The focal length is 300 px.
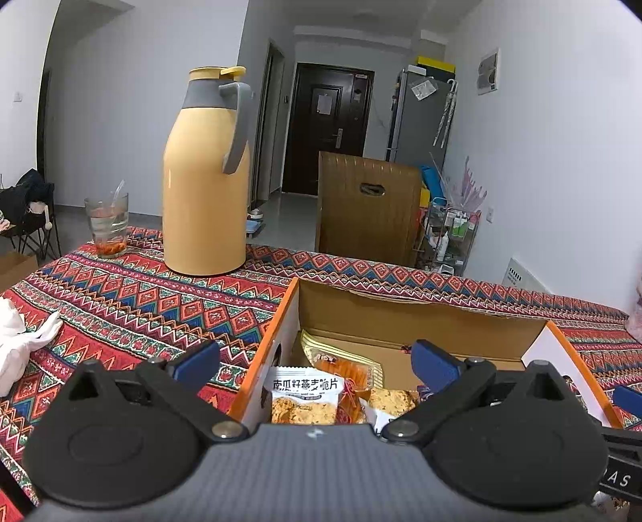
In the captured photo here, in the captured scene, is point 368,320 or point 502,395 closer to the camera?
point 502,395

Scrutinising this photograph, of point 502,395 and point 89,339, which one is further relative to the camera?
point 89,339

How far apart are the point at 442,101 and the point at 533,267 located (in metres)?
2.029

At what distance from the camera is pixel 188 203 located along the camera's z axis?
383 millimetres

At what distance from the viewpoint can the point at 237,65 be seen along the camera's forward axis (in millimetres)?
2057

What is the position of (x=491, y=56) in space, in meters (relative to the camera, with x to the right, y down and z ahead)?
(1.250, -1.511, 1.460)

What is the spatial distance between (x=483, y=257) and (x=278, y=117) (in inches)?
129.39

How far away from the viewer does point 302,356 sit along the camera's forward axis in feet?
0.978

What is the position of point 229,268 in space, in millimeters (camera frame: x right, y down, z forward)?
(-132, 1, 446)

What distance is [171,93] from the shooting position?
215.8 centimetres

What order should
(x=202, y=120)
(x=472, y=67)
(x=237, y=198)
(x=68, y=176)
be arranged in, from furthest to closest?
1. (x=68, y=176)
2. (x=472, y=67)
3. (x=237, y=198)
4. (x=202, y=120)

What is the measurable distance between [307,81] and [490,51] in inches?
121.16

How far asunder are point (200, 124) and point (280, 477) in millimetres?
410

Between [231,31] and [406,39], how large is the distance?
2651mm

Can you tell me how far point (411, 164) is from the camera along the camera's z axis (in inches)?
104.71

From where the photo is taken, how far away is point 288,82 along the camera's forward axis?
372.3 centimetres

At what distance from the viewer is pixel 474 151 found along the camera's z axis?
6.209 ft

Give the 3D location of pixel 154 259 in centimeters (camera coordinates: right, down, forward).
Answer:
(-27.2, -1.4, 45.4)

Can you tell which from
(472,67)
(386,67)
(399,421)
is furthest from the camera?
(386,67)

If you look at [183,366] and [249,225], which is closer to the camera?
[183,366]

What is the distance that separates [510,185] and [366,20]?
3.164 meters

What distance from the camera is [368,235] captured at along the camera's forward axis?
1.044 m

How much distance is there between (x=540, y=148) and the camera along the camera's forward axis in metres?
1.070
